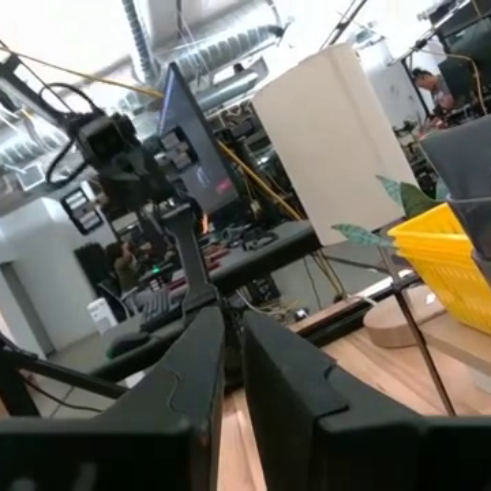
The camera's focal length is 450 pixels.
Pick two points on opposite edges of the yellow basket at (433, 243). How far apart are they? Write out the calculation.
Physical size ≈ 8.3 cm
Edges: (416, 217), (488, 333)
Size in pixels = √((488 - 416)² + (333 - 217)²) = 137 px
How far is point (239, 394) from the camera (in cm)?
71.5
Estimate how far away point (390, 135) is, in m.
0.586
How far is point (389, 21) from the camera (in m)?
4.880
